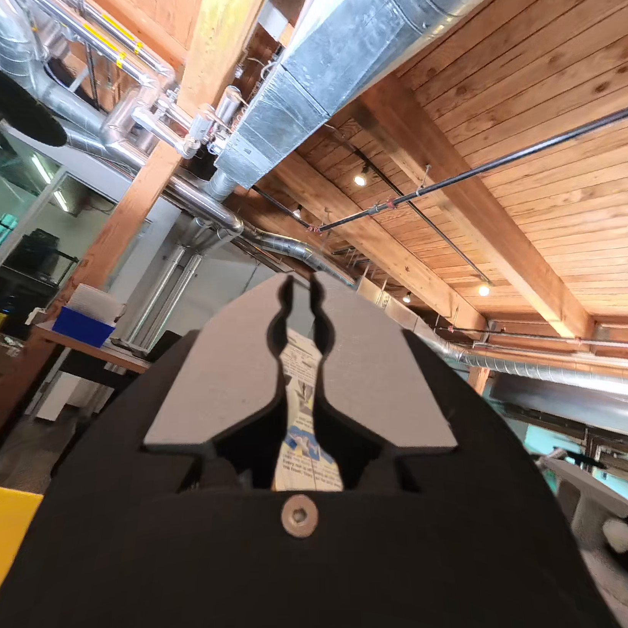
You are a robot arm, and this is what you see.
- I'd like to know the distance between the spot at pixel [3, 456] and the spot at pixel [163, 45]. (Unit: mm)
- approx 3436 mm
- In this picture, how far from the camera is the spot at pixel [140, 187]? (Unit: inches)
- 88.9 in.
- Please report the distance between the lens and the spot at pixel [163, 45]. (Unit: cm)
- It's 232.8 cm away.
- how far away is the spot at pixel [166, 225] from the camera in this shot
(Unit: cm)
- Depth: 353.7 cm.
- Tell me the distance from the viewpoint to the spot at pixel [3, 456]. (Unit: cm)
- 228.1 cm from the camera.
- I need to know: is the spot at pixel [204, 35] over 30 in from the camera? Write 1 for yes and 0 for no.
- 1
